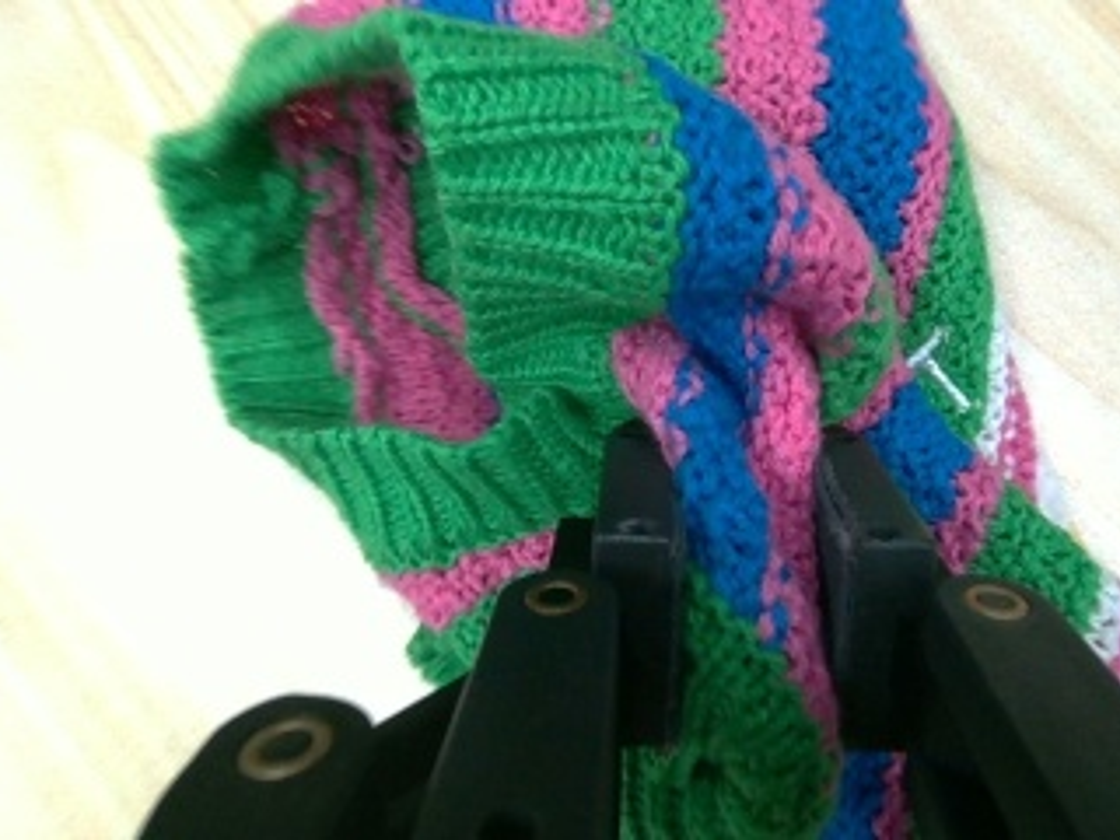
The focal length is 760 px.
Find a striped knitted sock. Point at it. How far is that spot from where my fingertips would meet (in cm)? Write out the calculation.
Where the fingertips would meet: pixel (713, 464), depth ≈ 11.2 cm
Striped knitted sock: pixel (537, 236), depth ≈ 8.1 cm
Forward = object depth - fingertip depth = 8.1 - 11.2 = -3.1 cm
Right of the fingertips ≈ -2.1 cm
Down from the fingertips ≈ -2.6 cm
Straight-line distance = sqrt(forward^2 + right^2 + down^2) = sqrt((-3.1)^2 + (-2.1)^2 + (-2.6)^2) = 4.6 cm
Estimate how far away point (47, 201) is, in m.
0.138
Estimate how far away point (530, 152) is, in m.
0.079
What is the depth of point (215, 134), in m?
0.095
